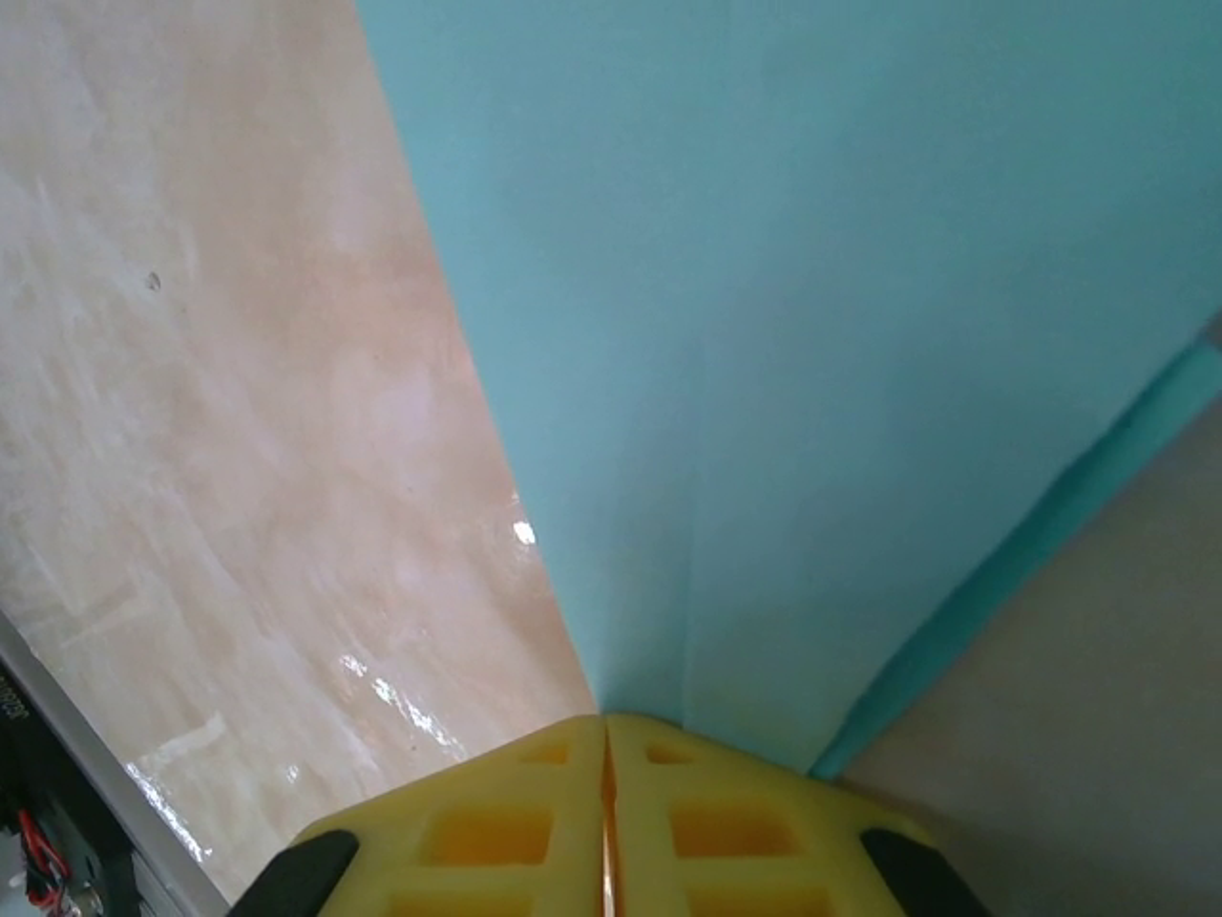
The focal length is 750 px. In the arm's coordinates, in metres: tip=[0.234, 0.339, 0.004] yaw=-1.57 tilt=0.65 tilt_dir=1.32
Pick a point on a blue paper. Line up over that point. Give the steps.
Blue paper: pixel (812, 276)
Spot straight below the gripper: (617, 749)
Error right in the image: about 0.021 m
Error up in the image: about 0.058 m
Image right, in the arm's axes = (cos(yaw), sin(yaw)) = (cos(-1.57), sin(-1.57)) = (0.001, -1.000)
Image up, in the arm's axes = (-sin(yaw), cos(yaw)) = (1.000, 0.001)
Move = error right * image right + error up * image up = 0.021 * (0.001, -1.000) + 0.058 * (1.000, 0.001) = (0.058, -0.021) m
Target = tip + move = (0.234, 0.339) + (0.058, -0.021) = (0.292, 0.318) m
Distance to move = sqrt(0.058^2 + (-0.021)^2) = 0.062 m
Already lined up (within 0.02 m)? 0.062 >= 0.02, so no
